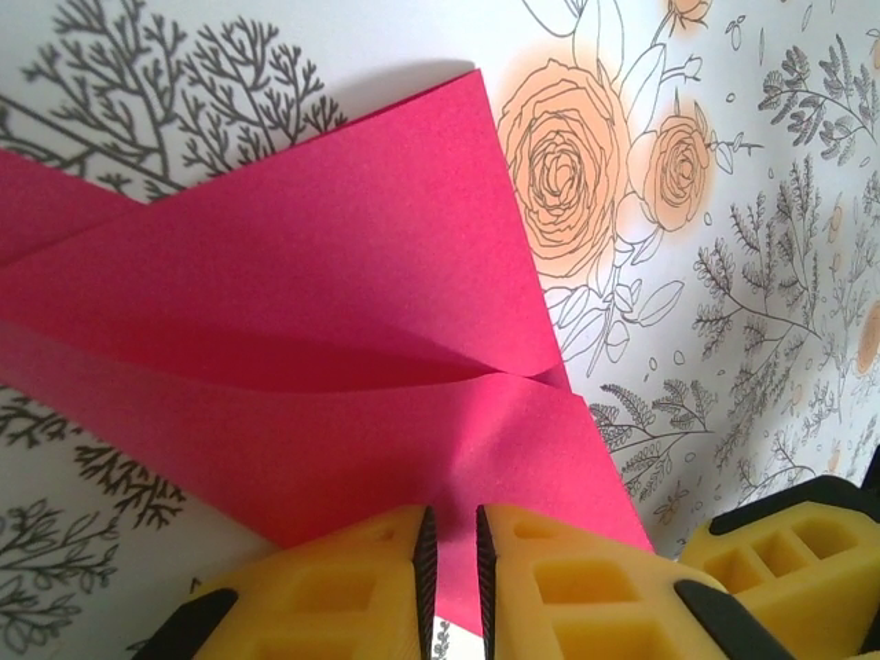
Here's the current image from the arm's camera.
### From where the fingers are now, what move reaches the paper located at <316, 316>? Give all three directions. Report lengths in cm.
It needs 1.9 cm to the left, 4.2 cm up and 0.4 cm back.

